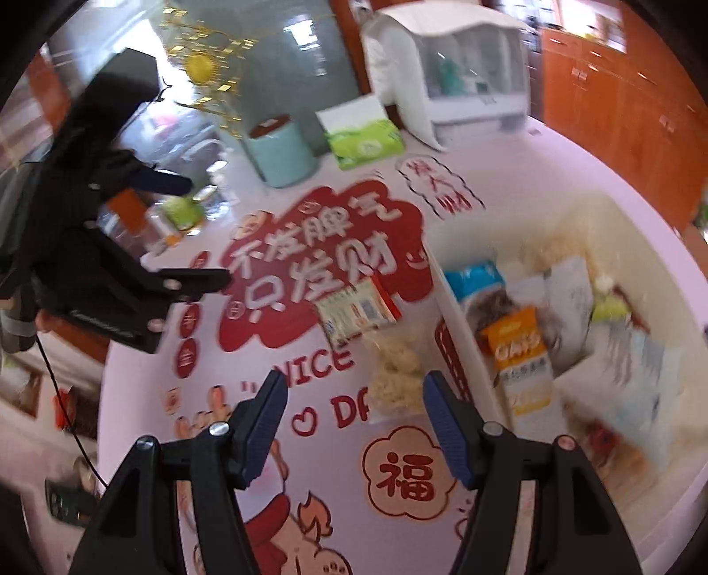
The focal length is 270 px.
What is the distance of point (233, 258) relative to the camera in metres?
0.416

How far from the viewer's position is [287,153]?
438mm

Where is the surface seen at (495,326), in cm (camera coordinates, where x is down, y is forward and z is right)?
(1.8, 19.8, 11.4)

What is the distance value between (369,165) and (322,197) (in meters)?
0.115

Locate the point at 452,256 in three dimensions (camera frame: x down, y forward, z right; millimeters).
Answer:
(-46, 246, 93)

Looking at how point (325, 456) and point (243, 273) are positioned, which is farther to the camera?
point (243, 273)

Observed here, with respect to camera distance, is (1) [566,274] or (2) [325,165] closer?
(1) [566,274]

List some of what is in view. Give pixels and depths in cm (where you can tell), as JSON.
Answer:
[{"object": "green tissue box", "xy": [363, 137], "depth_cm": 42.4}, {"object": "barcode", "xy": [366, 306], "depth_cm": 27.9}, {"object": "teal canister", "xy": [281, 151], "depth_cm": 42.8}, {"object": "white covered rack", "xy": [447, 71]}, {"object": "pink printed tablecloth", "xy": [310, 274], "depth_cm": 34.3}, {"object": "white bin", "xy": [442, 286], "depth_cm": 18.7}]

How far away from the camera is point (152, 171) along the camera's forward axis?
0.147 m

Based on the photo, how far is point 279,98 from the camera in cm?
43.5

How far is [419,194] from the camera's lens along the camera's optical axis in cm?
37.5

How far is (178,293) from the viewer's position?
4.66 inches

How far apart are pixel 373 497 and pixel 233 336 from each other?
25.2 centimetres

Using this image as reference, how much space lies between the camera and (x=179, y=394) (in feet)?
0.981

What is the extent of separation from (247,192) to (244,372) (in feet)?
1.253

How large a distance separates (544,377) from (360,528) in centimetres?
19.4

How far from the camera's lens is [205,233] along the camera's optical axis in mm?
502

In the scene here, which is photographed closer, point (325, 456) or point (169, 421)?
point (325, 456)
